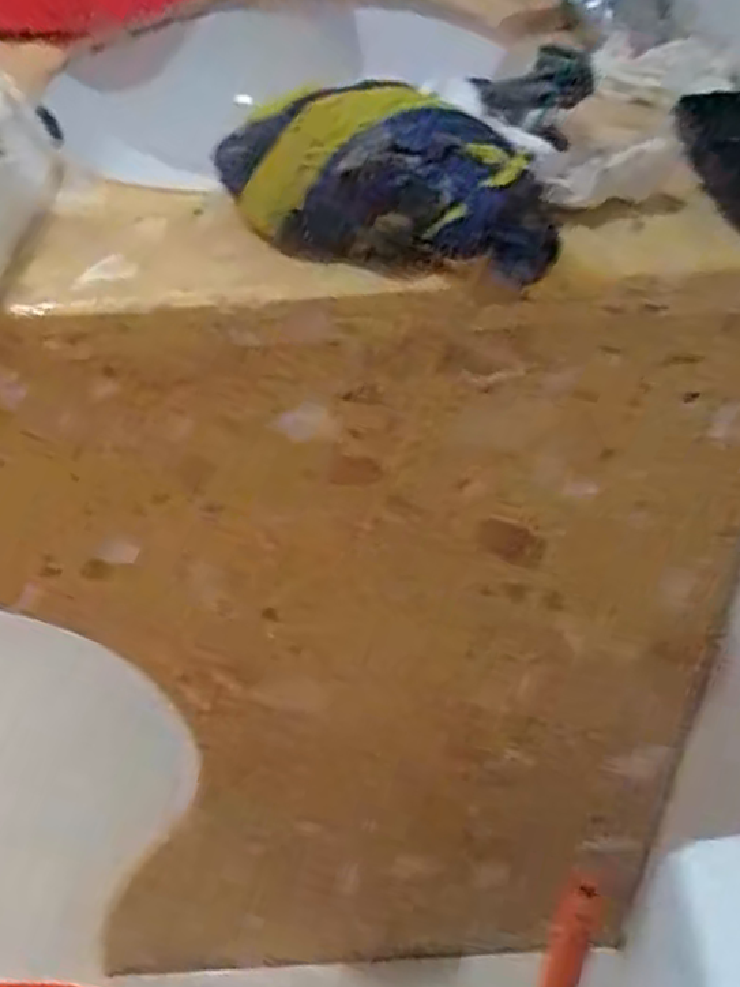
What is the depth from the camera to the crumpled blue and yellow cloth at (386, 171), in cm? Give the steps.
Opposite edges: (214, 164), (551, 209)
True size parallel to the image plane ≈ 14.9 cm
Size in pixels = √((551 − 214)² + (209 − 164)²) = 340 px
Focal length ≈ 980 px
Distance = focal length × true size / size in pixels = 980 × 14.9 / 340 = 42.9 cm
